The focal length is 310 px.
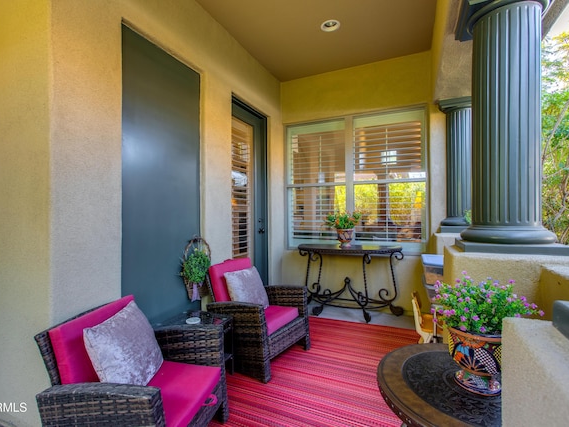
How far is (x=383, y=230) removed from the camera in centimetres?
414

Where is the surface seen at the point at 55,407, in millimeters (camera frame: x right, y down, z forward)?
(-985, 834, 1287)

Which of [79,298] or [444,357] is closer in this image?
[444,357]

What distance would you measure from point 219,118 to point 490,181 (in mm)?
2434

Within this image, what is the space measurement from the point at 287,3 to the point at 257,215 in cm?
238

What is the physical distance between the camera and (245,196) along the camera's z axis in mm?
3859

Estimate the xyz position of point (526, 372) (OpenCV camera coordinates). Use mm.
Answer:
(485, 319, 631)

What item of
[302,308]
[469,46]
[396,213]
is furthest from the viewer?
[396,213]

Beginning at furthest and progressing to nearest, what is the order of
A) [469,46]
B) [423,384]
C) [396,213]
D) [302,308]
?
[396,213], [302,308], [469,46], [423,384]

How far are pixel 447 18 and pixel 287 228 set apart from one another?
3.16 meters

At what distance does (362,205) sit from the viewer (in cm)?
427

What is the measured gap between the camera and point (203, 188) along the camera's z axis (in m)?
2.89

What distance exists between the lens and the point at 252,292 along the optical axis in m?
2.79

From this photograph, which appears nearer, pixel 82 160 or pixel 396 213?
pixel 82 160

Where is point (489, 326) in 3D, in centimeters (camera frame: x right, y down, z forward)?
(72, 40, 111)

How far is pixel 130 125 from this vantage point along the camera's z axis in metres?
2.19

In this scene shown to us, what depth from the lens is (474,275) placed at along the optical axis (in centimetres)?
159

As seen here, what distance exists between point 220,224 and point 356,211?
6.49 feet

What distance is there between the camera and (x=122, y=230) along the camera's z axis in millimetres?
2102

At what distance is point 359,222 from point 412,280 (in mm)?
986

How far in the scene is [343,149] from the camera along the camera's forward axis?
4396 mm

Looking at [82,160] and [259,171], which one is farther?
[259,171]

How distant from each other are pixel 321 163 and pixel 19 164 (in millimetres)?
3508
